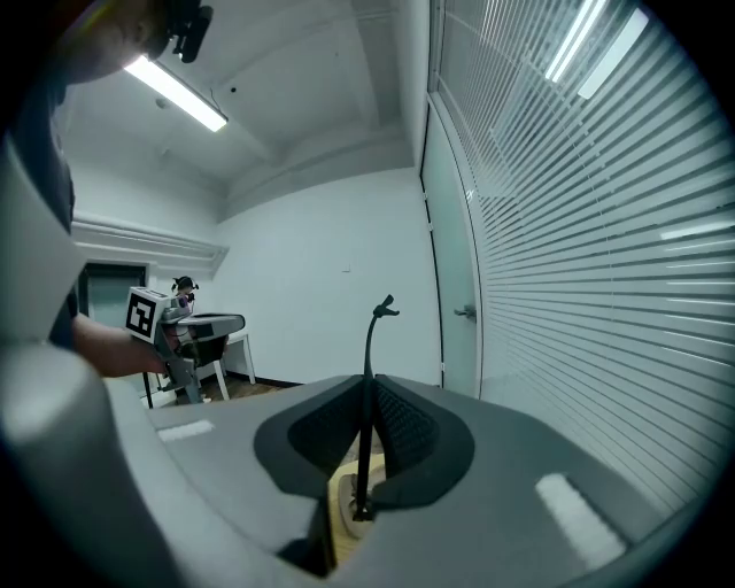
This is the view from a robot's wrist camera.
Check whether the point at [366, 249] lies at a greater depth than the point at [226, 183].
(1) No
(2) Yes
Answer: (1)
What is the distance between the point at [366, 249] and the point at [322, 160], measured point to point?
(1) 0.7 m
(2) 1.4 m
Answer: (2)
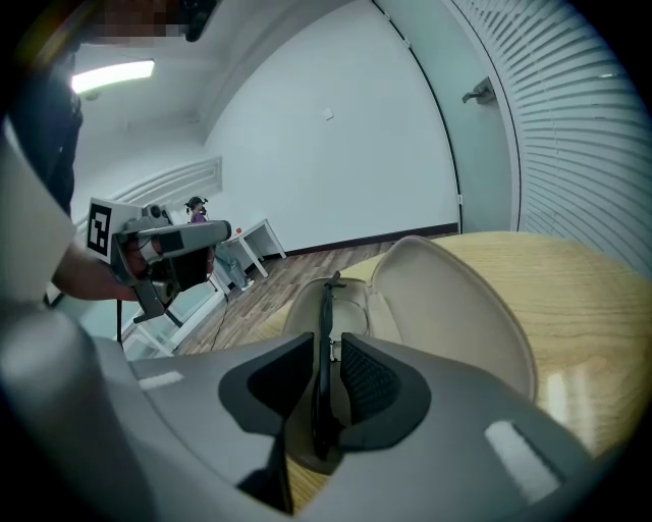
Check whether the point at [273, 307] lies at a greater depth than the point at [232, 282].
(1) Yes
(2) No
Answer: (2)
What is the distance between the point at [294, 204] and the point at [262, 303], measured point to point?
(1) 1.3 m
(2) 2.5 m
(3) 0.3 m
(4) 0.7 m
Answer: (1)
